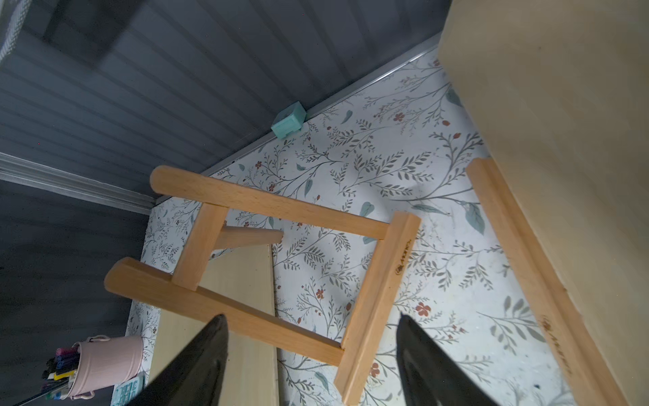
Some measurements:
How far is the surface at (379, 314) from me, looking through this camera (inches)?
~9.2 in
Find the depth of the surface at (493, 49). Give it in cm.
~20.5 cm
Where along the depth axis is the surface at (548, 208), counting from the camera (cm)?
~18.2 cm
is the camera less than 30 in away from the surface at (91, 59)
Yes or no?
Yes
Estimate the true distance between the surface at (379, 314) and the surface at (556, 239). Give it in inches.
~6.2 in
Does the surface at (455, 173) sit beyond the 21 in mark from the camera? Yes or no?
No
